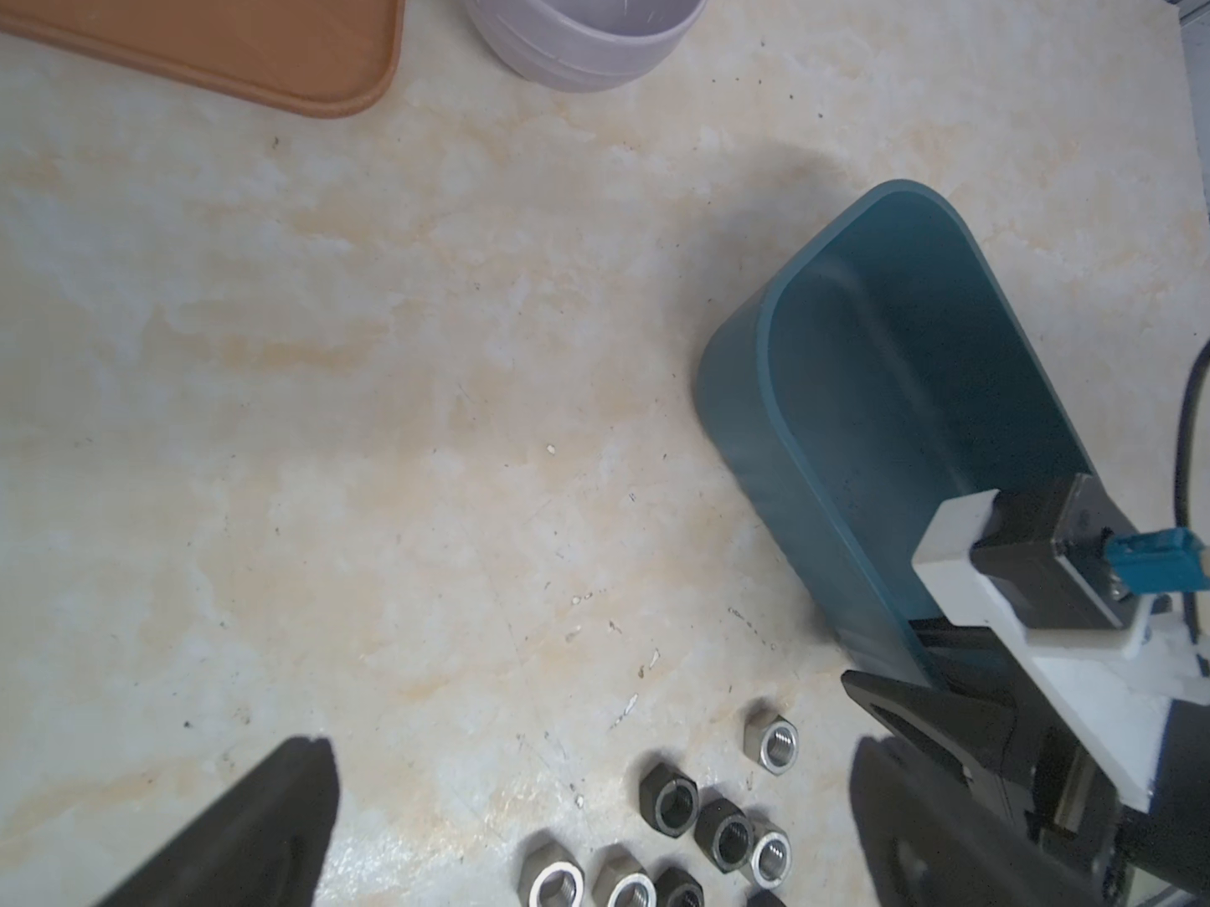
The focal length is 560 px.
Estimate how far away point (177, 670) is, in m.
0.192
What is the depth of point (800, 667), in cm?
29.4
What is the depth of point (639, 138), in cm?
28.9
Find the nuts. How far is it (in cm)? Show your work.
Location: (721, 834)
Edges: (701, 811), (749, 859)
Span in pixels = √((749 − 701)² + (859 − 811)²) = 68 px
Actual span ≈ 2.9 cm
Depth = focal length × actual span / span in pixels = 560 × 2.9 / 68 = 23.9 cm
